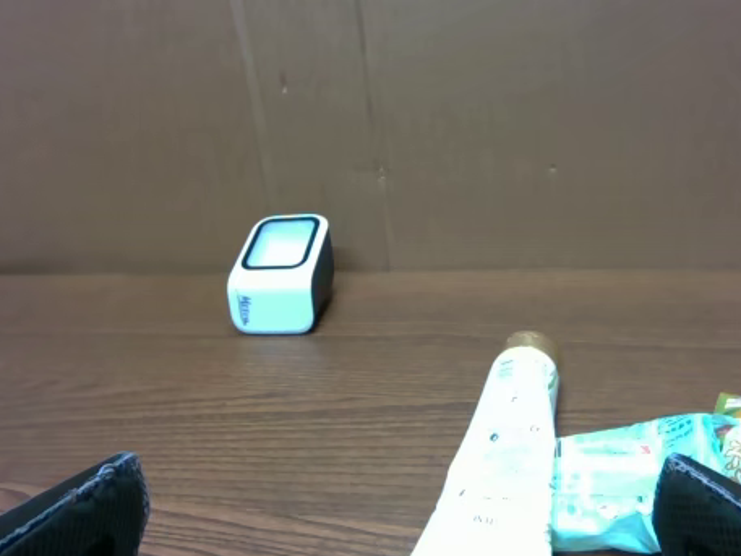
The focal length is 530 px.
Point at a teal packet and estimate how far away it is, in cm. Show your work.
Pixel: (608, 461)
Edge pixels: (639, 551), (644, 422)
Span in pixels = sqrt((644 - 639)^2 + (551 - 422)^2) = 129 px
Real span: about 7.2 cm
Distance = focal length * real span / span in pixels = 530 * 7.2 / 129 = 29.6 cm
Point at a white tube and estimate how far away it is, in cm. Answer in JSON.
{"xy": [484, 543], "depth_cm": 25.6}
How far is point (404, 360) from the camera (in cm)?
47.0
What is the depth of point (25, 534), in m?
0.066
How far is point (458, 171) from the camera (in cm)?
59.2
